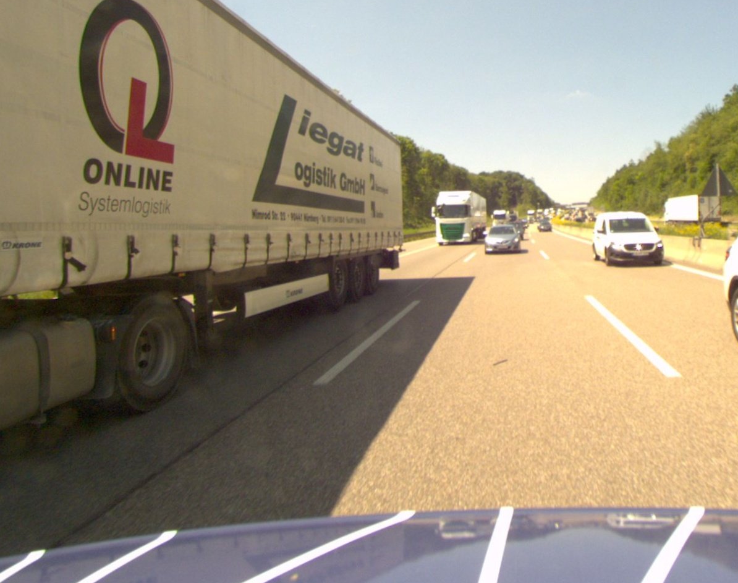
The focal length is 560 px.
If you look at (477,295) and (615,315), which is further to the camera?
(477,295)

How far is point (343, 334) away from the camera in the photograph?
30.4ft

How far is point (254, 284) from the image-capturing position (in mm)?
8731

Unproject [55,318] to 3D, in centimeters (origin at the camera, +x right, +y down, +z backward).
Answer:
(-280, 19, -621)

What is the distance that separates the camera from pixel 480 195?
164 feet

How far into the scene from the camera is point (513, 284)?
14.6 metres

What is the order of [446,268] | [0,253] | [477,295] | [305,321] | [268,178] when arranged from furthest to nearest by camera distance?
1. [446,268]
2. [477,295]
3. [305,321]
4. [268,178]
5. [0,253]

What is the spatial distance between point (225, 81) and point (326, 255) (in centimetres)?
383

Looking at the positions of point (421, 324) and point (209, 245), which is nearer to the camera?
point (209, 245)

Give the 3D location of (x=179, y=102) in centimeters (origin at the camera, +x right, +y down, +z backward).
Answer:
(-172, -181, -576)

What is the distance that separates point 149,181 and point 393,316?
605cm

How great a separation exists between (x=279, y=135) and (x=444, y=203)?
32916mm

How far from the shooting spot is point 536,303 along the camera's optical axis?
36.2 ft

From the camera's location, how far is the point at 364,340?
28.8 ft

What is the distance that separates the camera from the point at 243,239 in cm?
699

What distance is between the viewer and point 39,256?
4.36 m

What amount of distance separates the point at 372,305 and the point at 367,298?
0.82 metres

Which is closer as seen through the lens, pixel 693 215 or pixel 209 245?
pixel 209 245

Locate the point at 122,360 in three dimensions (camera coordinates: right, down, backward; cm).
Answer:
(-186, 51, -520)

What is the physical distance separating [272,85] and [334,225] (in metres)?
2.99

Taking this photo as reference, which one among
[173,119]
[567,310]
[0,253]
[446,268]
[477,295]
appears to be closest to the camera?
[0,253]

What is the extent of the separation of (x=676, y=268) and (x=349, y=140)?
448 inches

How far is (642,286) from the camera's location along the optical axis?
40.7ft
